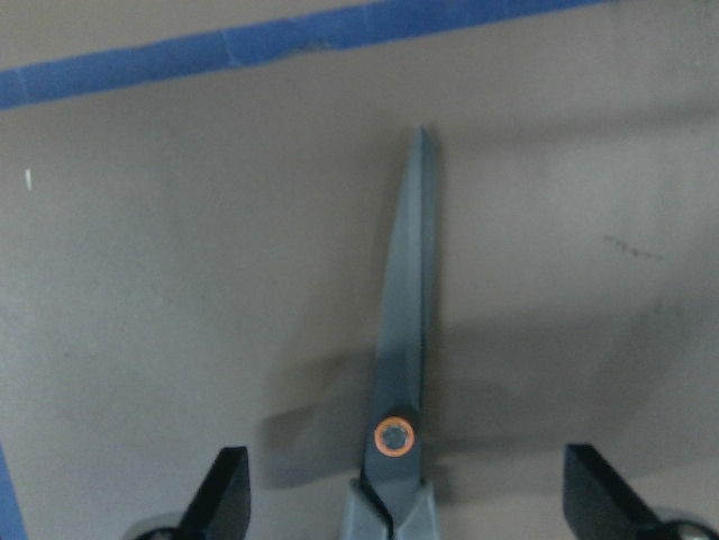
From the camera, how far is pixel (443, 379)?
approx. 148 millimeters

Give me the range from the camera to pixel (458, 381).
approx. 148 millimeters

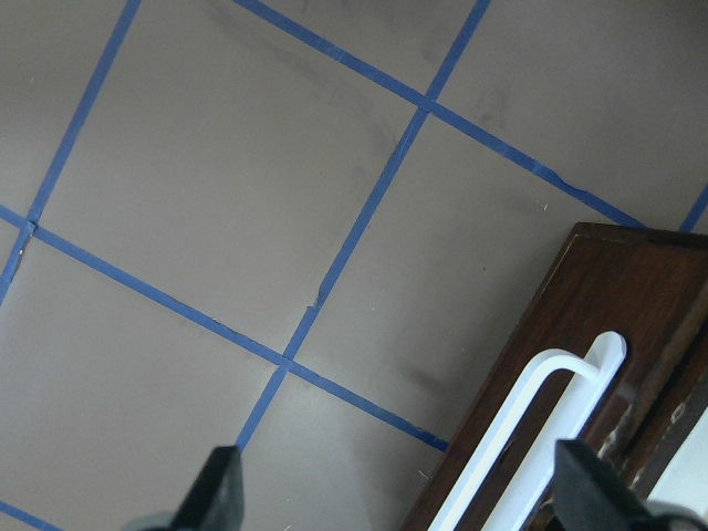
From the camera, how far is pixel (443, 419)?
approx. 446 millimeters

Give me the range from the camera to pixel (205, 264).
approx. 426 millimeters

